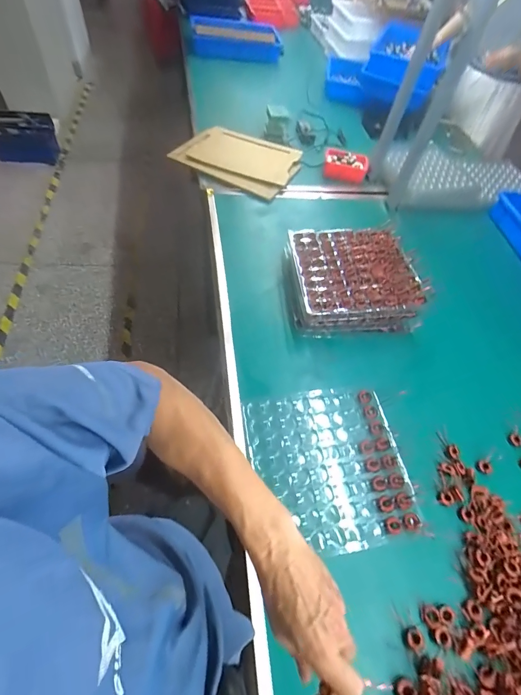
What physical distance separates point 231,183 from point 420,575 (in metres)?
1.123

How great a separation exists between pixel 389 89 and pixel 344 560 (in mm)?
1986

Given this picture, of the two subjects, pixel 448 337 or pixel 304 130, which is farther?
pixel 304 130

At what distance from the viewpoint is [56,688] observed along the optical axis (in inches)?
6.33

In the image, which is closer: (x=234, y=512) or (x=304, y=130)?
(x=234, y=512)

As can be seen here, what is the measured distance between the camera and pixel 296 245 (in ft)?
2.818

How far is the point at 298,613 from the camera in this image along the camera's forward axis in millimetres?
286

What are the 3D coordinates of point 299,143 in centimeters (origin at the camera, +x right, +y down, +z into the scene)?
(15.4, -79.4, 130.0)

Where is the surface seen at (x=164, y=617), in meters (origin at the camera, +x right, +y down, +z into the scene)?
(-0.085, 0.239, 0.295)

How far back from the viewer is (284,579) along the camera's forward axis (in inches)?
11.69

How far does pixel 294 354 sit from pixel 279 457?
24.7cm

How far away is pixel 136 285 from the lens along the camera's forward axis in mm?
1651

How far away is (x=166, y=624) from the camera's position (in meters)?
0.291

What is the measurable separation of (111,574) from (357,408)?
531 mm

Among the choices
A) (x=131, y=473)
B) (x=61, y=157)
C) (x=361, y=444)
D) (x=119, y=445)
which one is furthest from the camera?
(x=61, y=157)

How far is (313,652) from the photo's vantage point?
0.275m

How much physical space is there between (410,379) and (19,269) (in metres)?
1.824

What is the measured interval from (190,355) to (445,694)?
1.295m

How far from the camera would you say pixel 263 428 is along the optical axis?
638 mm

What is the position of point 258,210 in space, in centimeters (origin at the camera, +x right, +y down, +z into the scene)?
(-0.8, -43.3, 105.3)

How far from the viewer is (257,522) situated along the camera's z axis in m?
0.312

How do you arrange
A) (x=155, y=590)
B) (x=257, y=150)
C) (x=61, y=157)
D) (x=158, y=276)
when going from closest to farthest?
1. (x=155, y=590)
2. (x=257, y=150)
3. (x=158, y=276)
4. (x=61, y=157)

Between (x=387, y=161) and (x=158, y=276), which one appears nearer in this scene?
(x=387, y=161)
